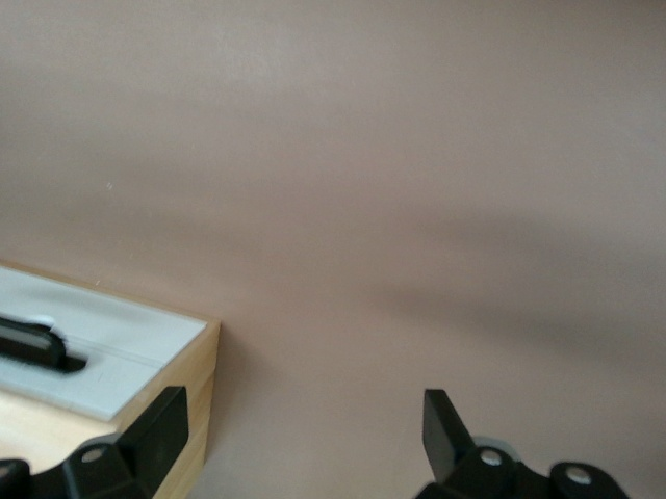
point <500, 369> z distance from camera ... 48.0 centimetres
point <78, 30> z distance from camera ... 45.3 centimetres
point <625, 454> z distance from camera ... 48.4 centimetres
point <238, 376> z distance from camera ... 54.7 centimetres
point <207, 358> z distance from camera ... 50.9 centimetres
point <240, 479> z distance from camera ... 60.0 centimetres
